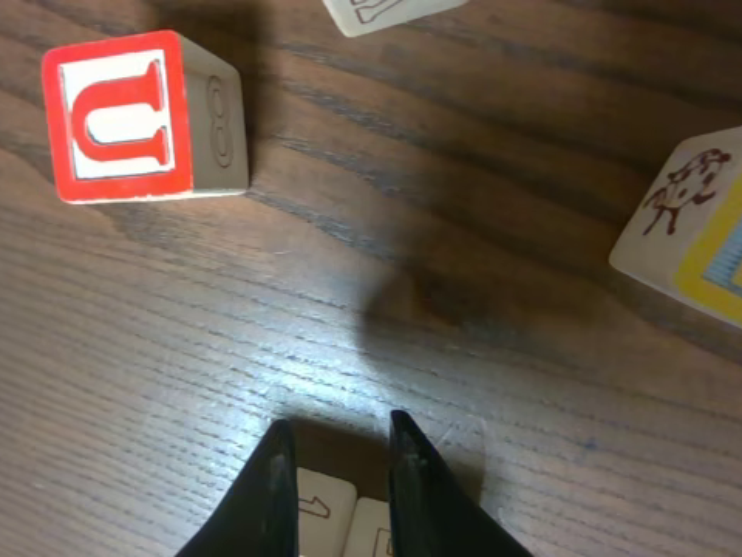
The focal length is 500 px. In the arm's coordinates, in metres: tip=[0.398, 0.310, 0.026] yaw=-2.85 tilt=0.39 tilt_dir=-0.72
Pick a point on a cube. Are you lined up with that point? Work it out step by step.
Cube: at (141, 92)
Spot straight below the gripper: (355, 402)
Offset right in the image ≈ -0.036 m
Offset up in the image ≈ 0.069 m
Image right, in the arm's axes = (cos(yaw), sin(yaw)) = (cos(-2.85), sin(-2.85)) = (-0.958, -0.287)
Image up, in the arm's axes = (-sin(yaw), cos(yaw)) = (0.287, -0.958)
Move = offset right * image right + offset up * image up = -0.036 * (-0.958, -0.287) + 0.069 * (0.287, -0.958) = (0.054, -0.056) m
New position = tip + move = (0.398, 0.310) + (0.054, -0.056) = (0.452, 0.254) m
Length of the move = sqrt(0.054^2 + (-0.056)^2) = 0.078 m
Lined up (within 0.02 m)? 0.078 >= 0.02, so no
